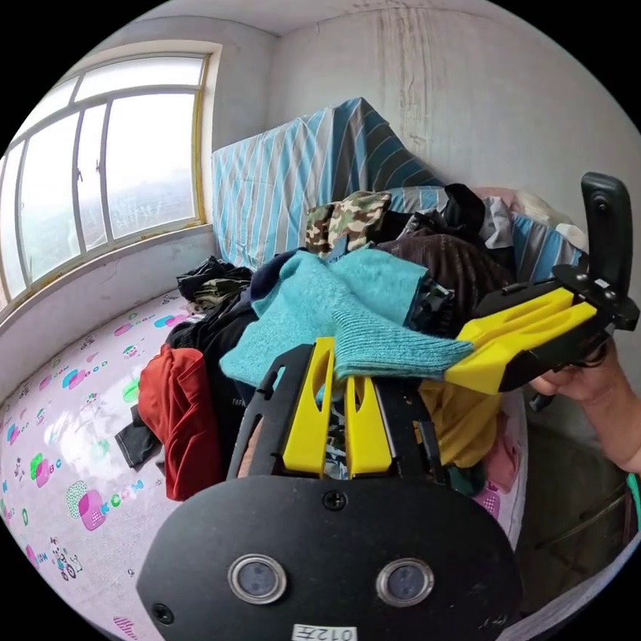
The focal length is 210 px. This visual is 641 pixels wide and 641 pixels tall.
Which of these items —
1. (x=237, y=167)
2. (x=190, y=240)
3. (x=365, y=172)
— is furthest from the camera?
(x=190, y=240)

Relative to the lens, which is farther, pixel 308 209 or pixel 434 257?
pixel 308 209

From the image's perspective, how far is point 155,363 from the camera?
477mm

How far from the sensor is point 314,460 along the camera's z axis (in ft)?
0.19

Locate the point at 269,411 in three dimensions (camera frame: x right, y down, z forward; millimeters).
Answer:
(-20, 35, 75)

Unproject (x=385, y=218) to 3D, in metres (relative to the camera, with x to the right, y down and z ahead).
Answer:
(0.184, -0.301, 0.562)

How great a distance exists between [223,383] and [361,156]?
3.130ft

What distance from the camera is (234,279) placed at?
3.641ft

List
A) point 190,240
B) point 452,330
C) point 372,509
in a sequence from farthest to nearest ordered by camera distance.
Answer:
point 190,240 → point 452,330 → point 372,509

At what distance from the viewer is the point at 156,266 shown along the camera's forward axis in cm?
127.8

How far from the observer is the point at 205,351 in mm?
476

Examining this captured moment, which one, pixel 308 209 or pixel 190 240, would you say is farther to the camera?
pixel 190 240

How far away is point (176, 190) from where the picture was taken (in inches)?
53.39

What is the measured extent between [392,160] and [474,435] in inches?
41.97

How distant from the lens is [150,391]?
41.8 centimetres

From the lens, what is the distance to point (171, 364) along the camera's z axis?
453 mm

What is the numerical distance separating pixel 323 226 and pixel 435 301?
59.6cm

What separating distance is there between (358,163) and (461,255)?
647mm

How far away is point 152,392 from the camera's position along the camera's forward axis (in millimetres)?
413

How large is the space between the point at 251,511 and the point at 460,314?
399mm

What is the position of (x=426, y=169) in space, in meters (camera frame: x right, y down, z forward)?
(0.480, -0.720, 0.774)

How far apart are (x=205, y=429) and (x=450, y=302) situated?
54.7cm

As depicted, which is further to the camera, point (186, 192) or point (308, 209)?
point (186, 192)
